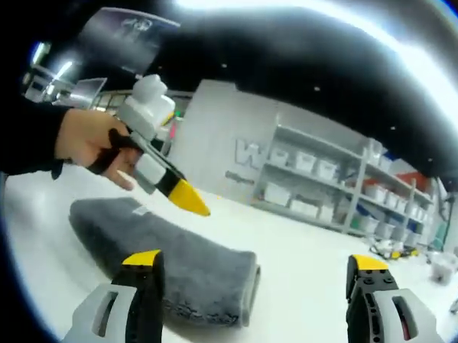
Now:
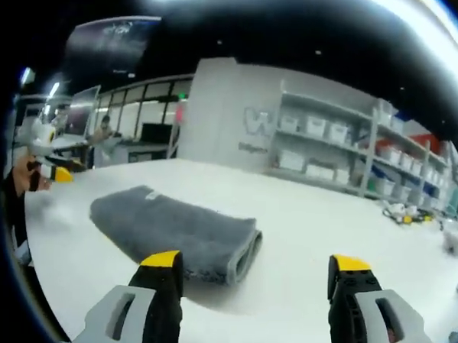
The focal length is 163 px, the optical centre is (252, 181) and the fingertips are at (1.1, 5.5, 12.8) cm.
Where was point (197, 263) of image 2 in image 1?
[200, 300]
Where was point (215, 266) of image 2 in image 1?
[222, 305]
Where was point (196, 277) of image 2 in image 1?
[201, 318]
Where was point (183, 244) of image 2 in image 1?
[178, 274]
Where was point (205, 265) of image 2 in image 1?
[209, 303]
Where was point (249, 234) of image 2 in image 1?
[250, 268]
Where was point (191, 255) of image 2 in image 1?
[191, 289]
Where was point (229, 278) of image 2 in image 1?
[242, 320]
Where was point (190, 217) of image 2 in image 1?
[184, 242]
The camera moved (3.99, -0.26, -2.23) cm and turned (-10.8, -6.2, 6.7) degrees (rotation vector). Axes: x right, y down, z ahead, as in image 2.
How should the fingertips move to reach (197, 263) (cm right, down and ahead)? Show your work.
Same point in image 1: (200, 300)
Lens distortion: large, but it has little effect on this depth
With the camera's turn undone = (200, 300) rotated by (10.8, 6.2, -6.7) degrees = (234, 260)
Disparity in x = 234 - 197 = 37 px
Pixels from centre = 234 - 252 = -18 px
Depth = (focal length · move right - pixels from centre · move ahead) / disparity = (163 · 3.99 - (-18) · (-2.23)) / 37 = (650.37 - 40.14) / 37 = 610.23 / 37 = 16.5 cm
Right of the camera ≈ -6.4 cm
Down from the camera ≈ 9.7 cm
From the fingertips = (right, down, depth) - fingertips = (-6.4, 9.7, 16.5) - (1.1, 5.5, 12.8) = (-7.5, 4.2, 3.7) cm
Between the fingers? no
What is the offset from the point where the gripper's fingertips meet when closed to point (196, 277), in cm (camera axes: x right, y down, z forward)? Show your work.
Same point in image 1: (201, 318)
Lens distortion: large, but it has little effect on this depth
With the camera's turn undone = (201, 318) rotated by (10.8, 6.2, -6.7) degrees = (237, 273)
Disparity in x = 237 - 196 = 41 px
Pixels from centre = 237 - 252 = -15 px
Depth = (focal length · move right - pixels from centre · move ahead) / disparity = (163 · 3.99 - (-15) · (-2.23)) / 41 = (650.37 - 33.45) / 41 = 616.92 / 41 = 15.0 cm
Right of the camera ≈ -6.2 cm
Down from the camera ≈ 10.7 cm
From the fingertips = (right, down, depth) - fingertips = (-6.2, 10.7, 15.0) - (1.1, 5.5, 12.8) = (-7.3, 5.2, 2.2) cm
Between the fingers? no
